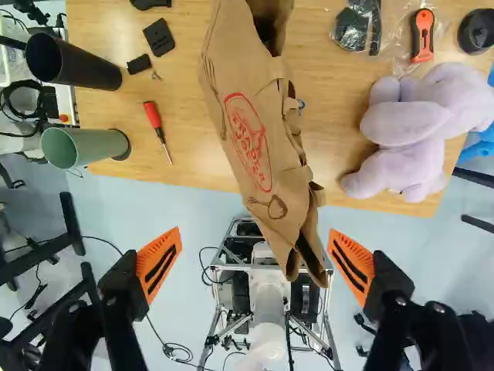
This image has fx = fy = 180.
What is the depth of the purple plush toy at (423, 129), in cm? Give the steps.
Physical span ≈ 25.1 cm
Endpoints: (402, 193), (446, 63)
Apparent span = √((446 − 402)² + (193 − 63)²) = 137 px
Depth = focal length × physical span / apparent span = 180 × 25.1 / 137 = 33.0 cm
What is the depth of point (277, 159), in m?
0.239
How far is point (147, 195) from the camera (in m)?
1.374
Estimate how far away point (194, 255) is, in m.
1.504
